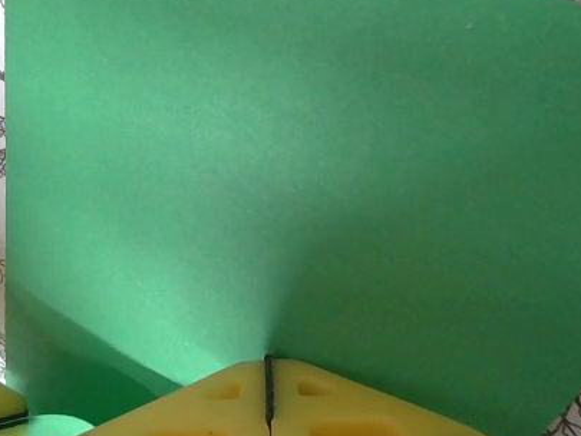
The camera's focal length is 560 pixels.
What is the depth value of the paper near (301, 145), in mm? Somewhere near 74 mm.
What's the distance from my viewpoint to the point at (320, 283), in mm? 82 mm.
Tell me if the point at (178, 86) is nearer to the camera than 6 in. Yes.
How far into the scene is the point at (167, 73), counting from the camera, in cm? I'd say 7.9 cm.
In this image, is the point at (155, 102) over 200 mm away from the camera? No.
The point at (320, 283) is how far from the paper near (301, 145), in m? Close to 0.021 m.
